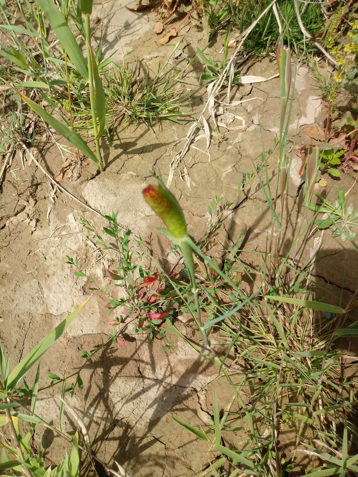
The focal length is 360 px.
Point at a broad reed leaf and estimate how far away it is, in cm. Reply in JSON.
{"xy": [40, 349], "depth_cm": 29.4}
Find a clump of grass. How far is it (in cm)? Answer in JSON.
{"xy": [134, 99], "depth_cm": 53.4}
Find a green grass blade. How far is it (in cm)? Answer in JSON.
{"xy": [99, 97], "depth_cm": 41.1}
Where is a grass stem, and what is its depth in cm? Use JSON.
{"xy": [91, 87], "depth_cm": 38.4}
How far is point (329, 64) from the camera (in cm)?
51.5
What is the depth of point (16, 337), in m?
0.438
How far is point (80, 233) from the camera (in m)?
0.480
